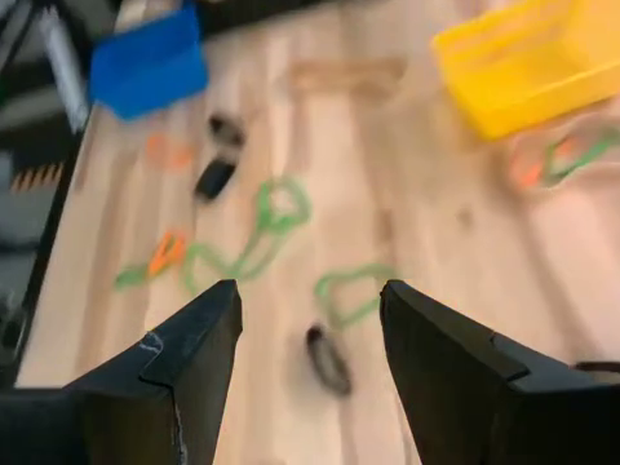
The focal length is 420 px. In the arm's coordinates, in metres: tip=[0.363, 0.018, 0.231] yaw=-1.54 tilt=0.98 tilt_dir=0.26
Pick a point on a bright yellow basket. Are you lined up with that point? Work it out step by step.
Bright yellow basket: pixel (547, 56)
Where the gripper would land if lowered vertically: (397, 428)
Error right in the picture ≈ 0.197 m
Error up in the picture ≈ 0.330 m
Picture right, in the arm's axes = (cos(yaw), sin(yaw)) = (cos(-1.54), sin(-1.54)) = (0.031, -1.000)
Picture up, in the arm's axes = (-sin(yaw), cos(yaw)) = (1.000, 0.031)
Move = error right × picture right + error up × picture up = 0.197 × (0.031, -1.000) + 0.330 × (1.000, 0.031) = (0.336, -0.187) m
Goal = tip + move = (0.363, 0.018) + (0.336, -0.187) = (0.699, -0.169) m
Length of the move = √(0.336² + (-0.187)²) = 0.385 m
Lined up (within 0.02 m)? 0.385 ≥ 0.02, so no
